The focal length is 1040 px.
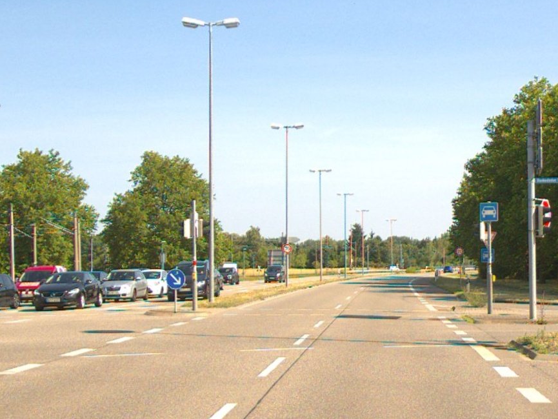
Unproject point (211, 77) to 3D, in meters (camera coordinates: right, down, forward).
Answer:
(-2.50, -4.74, 40.14)

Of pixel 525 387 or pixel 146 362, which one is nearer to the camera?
pixel 525 387

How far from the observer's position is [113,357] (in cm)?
1796

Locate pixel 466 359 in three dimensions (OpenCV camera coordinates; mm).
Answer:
(3162, 2422, 17380)

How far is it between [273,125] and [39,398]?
57.1 metres

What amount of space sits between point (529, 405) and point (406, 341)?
32.7ft

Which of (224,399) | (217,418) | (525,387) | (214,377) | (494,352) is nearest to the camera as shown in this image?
(217,418)

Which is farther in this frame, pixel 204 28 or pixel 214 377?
pixel 204 28

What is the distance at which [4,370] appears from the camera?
15859 millimetres

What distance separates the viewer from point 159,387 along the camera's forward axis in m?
13.7

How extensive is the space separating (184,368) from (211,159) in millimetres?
24269

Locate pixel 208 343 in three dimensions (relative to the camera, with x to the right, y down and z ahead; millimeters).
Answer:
(-1396, 2576, 21100)

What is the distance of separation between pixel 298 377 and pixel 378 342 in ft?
21.8

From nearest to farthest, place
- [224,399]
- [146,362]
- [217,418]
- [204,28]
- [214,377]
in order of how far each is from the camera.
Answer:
1. [217,418]
2. [224,399]
3. [214,377]
4. [146,362]
5. [204,28]

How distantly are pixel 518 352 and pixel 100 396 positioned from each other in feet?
28.5

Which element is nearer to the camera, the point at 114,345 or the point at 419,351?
the point at 419,351

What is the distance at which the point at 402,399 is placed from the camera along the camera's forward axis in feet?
40.5

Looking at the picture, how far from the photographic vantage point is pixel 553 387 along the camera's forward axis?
13473mm

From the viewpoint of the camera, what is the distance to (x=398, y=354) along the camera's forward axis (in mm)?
18386

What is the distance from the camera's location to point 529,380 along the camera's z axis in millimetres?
14315

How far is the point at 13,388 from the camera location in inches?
536

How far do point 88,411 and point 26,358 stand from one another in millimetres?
6748

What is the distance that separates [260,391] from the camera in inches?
513
